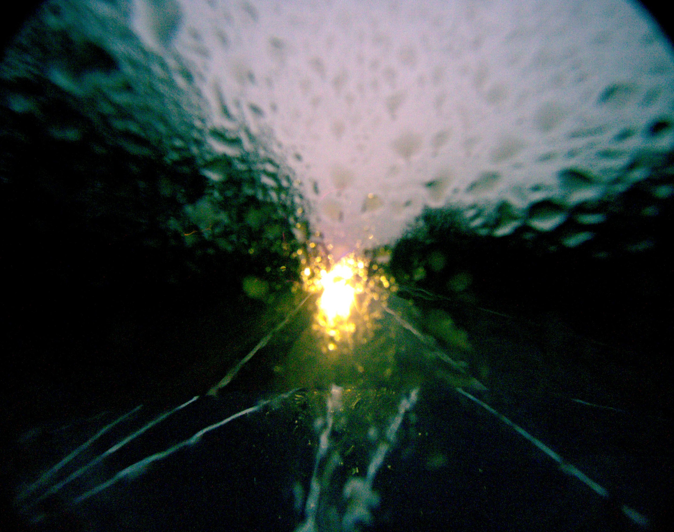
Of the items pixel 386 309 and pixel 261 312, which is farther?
pixel 261 312

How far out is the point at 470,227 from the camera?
86.5ft

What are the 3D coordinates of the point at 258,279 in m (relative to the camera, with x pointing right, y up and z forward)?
(-8.68, -1.14, 25.79)

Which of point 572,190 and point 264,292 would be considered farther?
point 572,190

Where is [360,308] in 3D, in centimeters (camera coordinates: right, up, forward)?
(87, -157, 934)

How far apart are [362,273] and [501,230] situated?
37.0m

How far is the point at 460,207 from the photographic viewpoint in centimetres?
3188

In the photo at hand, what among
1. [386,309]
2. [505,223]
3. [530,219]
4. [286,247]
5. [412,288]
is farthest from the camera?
[286,247]

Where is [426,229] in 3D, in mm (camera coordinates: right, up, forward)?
(11795, 5282, 31651)

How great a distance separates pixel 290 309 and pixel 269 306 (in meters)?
1.91

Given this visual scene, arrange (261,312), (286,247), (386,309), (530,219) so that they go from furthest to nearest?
1. (286,247)
2. (530,219)
3. (261,312)
4. (386,309)

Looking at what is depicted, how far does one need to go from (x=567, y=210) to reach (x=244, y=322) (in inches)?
1386

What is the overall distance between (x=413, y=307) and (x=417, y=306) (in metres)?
0.36

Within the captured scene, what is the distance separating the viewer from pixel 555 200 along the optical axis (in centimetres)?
2637

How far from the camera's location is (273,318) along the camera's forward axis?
8.28 m

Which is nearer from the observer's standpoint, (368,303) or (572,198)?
(368,303)

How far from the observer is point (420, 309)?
8768 millimetres

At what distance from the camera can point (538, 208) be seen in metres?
27.8

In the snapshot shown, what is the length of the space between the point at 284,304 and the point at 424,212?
28.2 m

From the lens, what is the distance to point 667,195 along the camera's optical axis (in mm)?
11820

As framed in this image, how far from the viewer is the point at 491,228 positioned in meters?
26.6

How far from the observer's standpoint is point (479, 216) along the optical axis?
25.2 m

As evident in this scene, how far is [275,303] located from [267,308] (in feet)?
5.05
